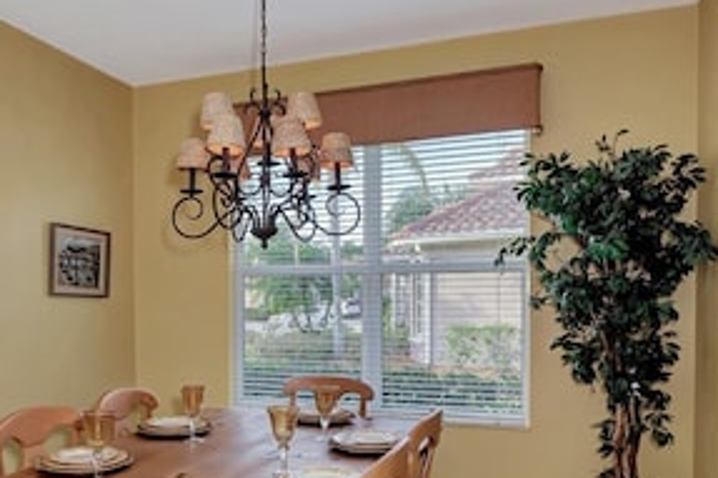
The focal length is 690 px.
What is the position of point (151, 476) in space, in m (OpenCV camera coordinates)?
(-0.66, 0.75, 2.08)

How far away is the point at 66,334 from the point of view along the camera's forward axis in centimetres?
389

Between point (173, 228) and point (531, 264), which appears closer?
point (531, 264)

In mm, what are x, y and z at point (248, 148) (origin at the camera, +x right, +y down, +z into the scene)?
(-420, -327, 2565)

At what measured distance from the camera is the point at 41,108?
3.78m

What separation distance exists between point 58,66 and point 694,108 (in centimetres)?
342

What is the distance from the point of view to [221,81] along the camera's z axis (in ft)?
14.5

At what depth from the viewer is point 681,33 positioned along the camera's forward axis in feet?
12.3

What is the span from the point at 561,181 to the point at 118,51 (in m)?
2.58

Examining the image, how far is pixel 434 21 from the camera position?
381cm

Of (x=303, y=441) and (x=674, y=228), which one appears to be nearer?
(x=303, y=441)

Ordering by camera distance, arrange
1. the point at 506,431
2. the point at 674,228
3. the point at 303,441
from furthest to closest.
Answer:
1. the point at 506,431
2. the point at 674,228
3. the point at 303,441

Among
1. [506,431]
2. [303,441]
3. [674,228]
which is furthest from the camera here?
[506,431]

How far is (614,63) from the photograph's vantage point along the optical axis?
3.83 m

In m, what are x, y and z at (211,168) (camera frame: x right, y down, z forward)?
(-0.57, -0.26, 2.60)

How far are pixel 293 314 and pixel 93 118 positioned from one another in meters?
1.75

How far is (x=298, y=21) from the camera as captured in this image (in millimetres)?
3724

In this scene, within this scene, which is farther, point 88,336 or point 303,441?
point 88,336

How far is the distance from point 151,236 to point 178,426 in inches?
84.7

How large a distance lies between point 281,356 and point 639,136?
7.74 feet

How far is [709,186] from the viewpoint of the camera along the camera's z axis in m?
3.40

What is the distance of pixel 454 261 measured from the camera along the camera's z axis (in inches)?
159

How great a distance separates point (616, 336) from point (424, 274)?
3.78 ft
